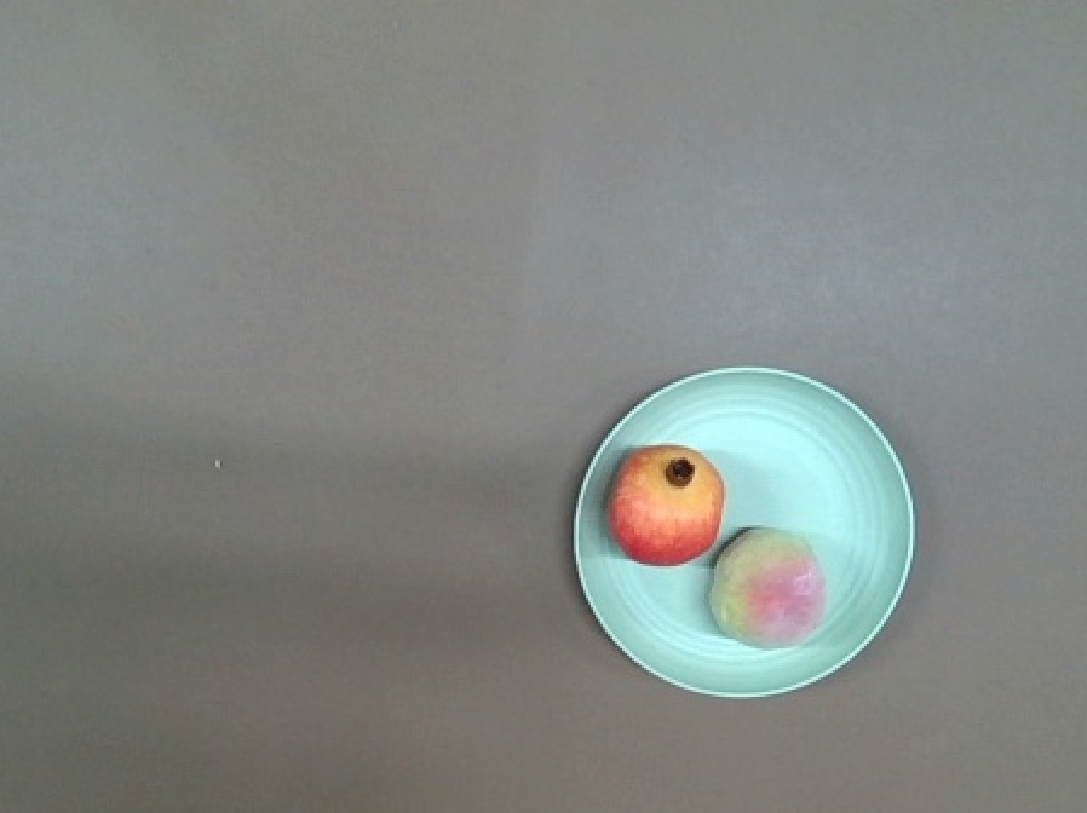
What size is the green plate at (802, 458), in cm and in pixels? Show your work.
Real size ≈ 22.6 cm
Edges: (574, 532), (913, 532)
Apparent size = 913 - 574 = 339 px
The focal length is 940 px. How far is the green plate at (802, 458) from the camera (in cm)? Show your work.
Distance from the camera = focal length × real size / apparent size = 940 × 22.6 / 339 = 62.7 cm
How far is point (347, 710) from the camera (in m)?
0.69
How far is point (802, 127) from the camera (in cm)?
60.5
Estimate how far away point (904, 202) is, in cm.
60.8
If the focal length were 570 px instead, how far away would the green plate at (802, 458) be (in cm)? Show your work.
Distance from the camera = focal length × real size / apparent size = 570 × 22.6 / 339 = 38.0 cm
